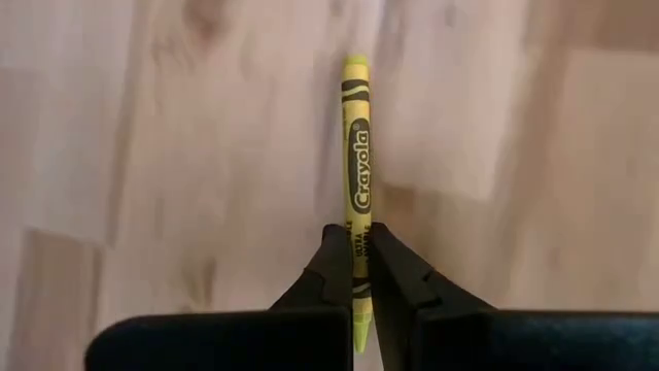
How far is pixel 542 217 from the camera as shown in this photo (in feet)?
0.29

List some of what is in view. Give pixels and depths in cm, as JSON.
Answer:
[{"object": "yellow-green crayon", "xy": [359, 155], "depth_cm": 9.2}]

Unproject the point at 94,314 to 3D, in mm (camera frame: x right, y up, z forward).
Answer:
(-85, -46, 116)

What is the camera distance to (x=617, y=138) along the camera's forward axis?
0.08 meters

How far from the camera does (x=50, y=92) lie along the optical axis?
0.371 ft

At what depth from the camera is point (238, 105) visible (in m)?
0.10

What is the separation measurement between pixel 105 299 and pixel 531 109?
14.7 centimetres

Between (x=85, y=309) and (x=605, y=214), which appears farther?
(x=85, y=309)

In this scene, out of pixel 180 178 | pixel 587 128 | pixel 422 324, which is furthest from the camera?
pixel 180 178

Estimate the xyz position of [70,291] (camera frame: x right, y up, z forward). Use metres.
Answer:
(-0.094, -0.038, 0.117)

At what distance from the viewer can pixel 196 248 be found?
4.22 inches

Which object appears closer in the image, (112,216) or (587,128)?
(587,128)

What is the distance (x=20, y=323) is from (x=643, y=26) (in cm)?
21.6

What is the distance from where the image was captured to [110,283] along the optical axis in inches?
4.49

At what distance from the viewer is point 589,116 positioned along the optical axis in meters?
0.09

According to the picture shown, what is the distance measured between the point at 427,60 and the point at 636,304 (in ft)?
0.28

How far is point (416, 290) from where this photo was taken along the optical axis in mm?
66

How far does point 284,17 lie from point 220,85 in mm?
28
